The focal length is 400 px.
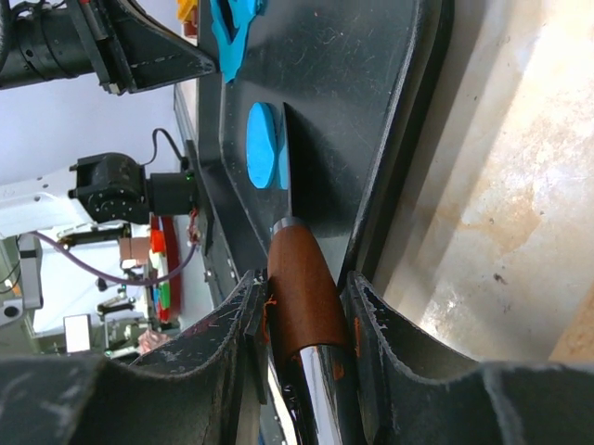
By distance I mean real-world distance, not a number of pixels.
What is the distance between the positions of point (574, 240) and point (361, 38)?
122 millimetres

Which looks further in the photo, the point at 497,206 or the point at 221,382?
the point at 497,206

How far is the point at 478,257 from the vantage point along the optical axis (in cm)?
12.0

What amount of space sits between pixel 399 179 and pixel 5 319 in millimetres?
965

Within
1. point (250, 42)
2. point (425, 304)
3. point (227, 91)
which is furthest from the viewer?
point (227, 91)

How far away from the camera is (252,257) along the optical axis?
0.332 meters

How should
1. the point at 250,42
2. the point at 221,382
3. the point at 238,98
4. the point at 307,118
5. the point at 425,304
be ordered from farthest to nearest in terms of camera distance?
the point at 238,98, the point at 250,42, the point at 307,118, the point at 425,304, the point at 221,382

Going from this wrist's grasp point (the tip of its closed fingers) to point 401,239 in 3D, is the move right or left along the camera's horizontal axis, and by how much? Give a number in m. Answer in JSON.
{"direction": "right", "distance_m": 0.036}

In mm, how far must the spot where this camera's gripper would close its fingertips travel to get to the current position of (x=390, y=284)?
38

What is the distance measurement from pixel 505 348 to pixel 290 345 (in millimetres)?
63

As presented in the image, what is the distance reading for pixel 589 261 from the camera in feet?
0.291

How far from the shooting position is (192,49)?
0.395 meters

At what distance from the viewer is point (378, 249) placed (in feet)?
0.521

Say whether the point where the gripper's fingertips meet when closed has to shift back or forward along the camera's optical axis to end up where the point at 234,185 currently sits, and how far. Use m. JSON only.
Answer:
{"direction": "forward", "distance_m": 0.261}

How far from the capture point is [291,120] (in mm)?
253

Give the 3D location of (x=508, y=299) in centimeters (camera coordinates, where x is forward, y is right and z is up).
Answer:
(11.1, 6.1, -2.2)

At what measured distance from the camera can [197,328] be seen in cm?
9.4

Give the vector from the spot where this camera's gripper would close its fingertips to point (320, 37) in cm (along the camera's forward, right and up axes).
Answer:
(5.9, 0.7, 11.8)

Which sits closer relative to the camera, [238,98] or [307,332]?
[307,332]

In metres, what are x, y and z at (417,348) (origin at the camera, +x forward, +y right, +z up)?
(0.079, 0.024, -0.025)

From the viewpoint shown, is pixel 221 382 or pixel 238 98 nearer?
pixel 221 382

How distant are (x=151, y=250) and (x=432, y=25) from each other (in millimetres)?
1032

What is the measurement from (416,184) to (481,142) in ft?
0.108

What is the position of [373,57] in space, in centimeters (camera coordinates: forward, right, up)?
(16.5, 3.2, 6.9)

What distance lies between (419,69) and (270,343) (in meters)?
0.094

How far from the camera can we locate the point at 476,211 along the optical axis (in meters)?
0.120

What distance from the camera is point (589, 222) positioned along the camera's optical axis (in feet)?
0.289
